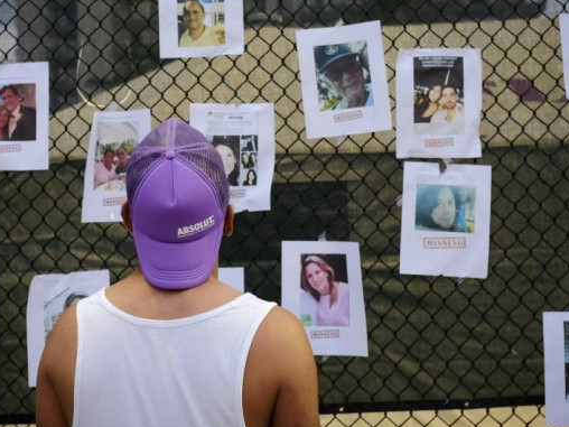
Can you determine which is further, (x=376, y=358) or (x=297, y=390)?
(x=376, y=358)

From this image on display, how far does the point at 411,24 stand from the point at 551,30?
0.42 m

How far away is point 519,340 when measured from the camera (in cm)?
245

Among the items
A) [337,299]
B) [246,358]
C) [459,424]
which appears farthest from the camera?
[459,424]

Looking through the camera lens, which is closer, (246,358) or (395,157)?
(246,358)

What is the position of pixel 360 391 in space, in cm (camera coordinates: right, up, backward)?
(23, -54, -247)

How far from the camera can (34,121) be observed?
2.42m

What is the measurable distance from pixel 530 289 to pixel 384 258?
439 millimetres

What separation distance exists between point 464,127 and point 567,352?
0.73m

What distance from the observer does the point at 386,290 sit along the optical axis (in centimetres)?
247

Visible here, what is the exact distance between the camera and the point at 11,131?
2.42 meters

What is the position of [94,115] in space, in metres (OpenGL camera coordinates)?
(-0.56, 0.29, -2.41)

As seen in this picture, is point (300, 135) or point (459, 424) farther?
point (459, 424)

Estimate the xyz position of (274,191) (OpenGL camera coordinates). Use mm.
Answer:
(-29, 67, -2453)

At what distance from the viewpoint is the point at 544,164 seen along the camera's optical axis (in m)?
2.46

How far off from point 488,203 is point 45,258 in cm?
134

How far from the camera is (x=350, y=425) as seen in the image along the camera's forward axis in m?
2.86

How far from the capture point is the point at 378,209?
2456mm

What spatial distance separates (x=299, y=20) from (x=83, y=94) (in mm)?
681

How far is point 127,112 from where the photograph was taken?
2.43 m

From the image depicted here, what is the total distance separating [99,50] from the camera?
244cm

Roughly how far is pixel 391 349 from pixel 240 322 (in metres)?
1.34

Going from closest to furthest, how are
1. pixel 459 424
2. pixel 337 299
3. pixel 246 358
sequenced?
pixel 246 358, pixel 337 299, pixel 459 424
